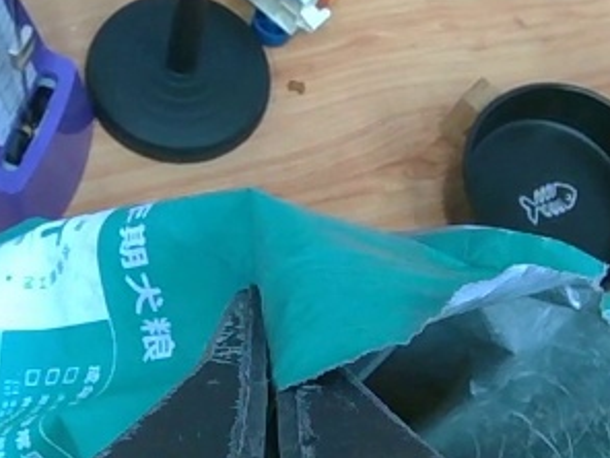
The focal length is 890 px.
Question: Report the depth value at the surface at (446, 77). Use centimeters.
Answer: Around 57.5cm.

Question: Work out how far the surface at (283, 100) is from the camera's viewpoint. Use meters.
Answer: I'd say 0.545m.

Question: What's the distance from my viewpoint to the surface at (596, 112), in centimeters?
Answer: Its depth is about 53.2cm.

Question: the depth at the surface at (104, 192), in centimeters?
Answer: It's about 50.1cm away.

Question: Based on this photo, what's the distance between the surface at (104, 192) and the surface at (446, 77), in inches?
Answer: Roughly 9.1in in a straight line.

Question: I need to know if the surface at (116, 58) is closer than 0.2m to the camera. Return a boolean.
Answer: false

